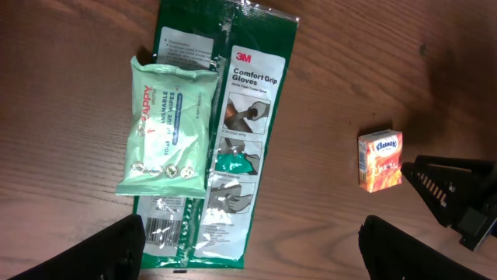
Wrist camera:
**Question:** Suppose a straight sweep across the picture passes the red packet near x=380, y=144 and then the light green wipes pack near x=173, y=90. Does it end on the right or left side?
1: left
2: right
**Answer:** 1

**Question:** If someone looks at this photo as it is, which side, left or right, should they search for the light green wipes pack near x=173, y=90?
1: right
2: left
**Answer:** 2

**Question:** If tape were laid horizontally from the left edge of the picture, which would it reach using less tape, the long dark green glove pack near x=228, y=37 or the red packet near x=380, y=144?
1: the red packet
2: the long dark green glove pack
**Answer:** 2

